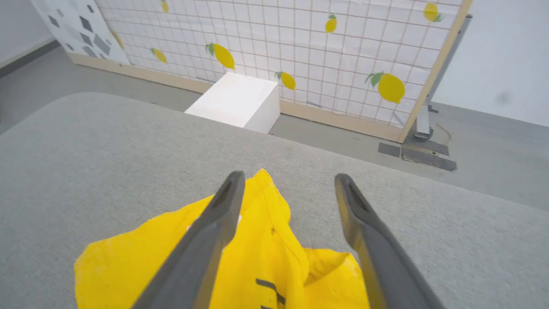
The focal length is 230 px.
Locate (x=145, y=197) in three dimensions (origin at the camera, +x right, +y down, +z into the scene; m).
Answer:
(-0.154, 0.051, 0.274)

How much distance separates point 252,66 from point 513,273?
0.831 m

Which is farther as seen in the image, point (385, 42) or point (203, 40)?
point (203, 40)

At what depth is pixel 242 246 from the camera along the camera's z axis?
20.0 cm

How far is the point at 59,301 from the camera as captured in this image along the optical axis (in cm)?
20.2

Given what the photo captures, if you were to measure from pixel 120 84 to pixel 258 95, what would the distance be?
2.832ft

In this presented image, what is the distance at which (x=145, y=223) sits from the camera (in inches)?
9.66

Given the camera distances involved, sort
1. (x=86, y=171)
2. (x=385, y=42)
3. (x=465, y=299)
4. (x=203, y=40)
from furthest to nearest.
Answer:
(x=203, y=40), (x=385, y=42), (x=86, y=171), (x=465, y=299)

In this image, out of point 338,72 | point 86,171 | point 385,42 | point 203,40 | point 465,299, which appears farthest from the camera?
point 203,40

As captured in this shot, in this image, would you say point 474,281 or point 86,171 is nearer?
point 474,281

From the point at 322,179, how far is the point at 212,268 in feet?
0.768

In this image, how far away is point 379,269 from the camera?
0.062 metres

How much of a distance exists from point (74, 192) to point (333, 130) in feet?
2.538

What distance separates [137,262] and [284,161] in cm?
19.7

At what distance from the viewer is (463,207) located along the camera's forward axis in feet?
0.846

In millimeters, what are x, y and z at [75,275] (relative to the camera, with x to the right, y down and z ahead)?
(-191, 116, 214)

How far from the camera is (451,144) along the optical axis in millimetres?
790

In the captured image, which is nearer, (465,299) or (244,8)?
(465,299)

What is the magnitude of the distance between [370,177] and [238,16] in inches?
26.48

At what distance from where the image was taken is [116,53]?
112.4cm

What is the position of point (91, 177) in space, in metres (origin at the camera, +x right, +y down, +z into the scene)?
(-0.240, 0.031, 0.300)

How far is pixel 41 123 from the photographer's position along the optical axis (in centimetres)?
40.7

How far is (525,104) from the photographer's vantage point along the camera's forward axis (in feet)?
2.270
